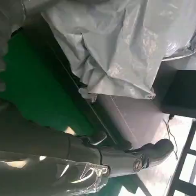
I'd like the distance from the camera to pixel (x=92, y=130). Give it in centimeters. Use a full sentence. Pixel (x=92, y=130) lies at roughly 42.1 cm from the camera.
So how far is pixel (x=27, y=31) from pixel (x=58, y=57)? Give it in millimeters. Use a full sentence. Measured in 3D, the distance from pixel (x=27, y=31) to pixel (x=58, y=57) is 58 mm.
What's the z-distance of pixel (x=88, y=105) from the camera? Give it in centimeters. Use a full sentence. The depth of pixel (x=88, y=105) is 34.4 cm.
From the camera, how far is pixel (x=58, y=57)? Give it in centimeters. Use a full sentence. In camera coordinates, pixel (x=58, y=57) has a depth of 28.2 cm.
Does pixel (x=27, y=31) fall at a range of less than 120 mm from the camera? no
